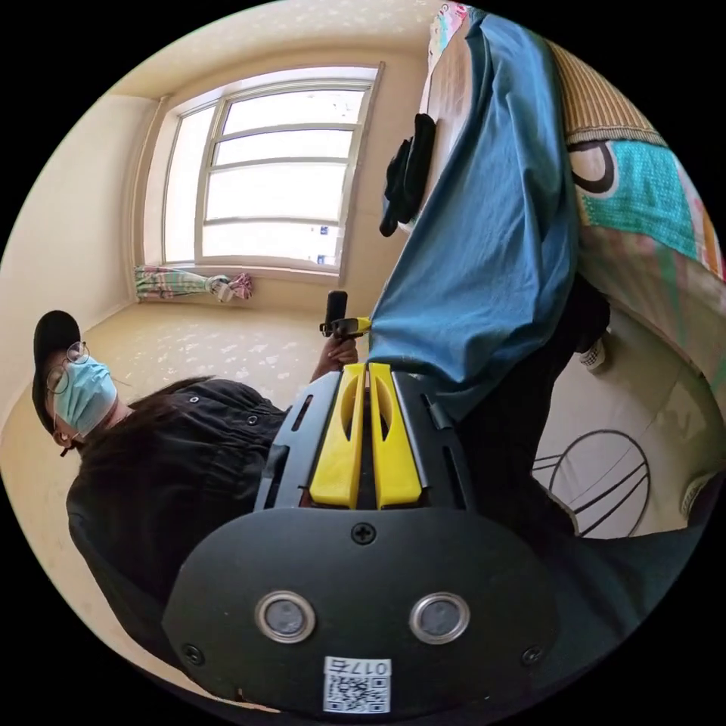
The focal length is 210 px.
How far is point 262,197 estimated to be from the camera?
1159 mm

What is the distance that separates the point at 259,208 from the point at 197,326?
975 mm

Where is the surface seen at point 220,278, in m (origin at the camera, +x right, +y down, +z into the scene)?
(-0.981, -0.646, 1.224)

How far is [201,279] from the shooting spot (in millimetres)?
1202

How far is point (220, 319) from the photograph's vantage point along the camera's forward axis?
1221 mm

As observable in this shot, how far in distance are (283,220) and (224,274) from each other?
593 millimetres

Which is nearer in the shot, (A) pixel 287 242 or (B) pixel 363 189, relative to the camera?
(B) pixel 363 189

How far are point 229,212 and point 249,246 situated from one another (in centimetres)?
36.5

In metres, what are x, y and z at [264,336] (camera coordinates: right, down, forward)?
(-0.546, -0.193, 1.133)

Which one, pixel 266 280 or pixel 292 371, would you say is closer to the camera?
pixel 292 371

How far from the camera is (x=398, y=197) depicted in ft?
1.632

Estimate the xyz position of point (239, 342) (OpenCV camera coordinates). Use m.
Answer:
(-0.652, -0.150, 1.037)

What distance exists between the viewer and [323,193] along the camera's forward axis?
3.796 ft

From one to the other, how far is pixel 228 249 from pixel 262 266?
0.371 metres

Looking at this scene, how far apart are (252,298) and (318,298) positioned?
507 millimetres

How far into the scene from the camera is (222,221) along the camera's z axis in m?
1.236

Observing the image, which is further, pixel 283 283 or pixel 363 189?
pixel 283 283

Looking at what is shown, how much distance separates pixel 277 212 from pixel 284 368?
3.960ft

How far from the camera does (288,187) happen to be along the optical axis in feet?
3.697

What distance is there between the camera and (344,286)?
140.1 cm

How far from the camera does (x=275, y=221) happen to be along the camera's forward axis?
1.263m
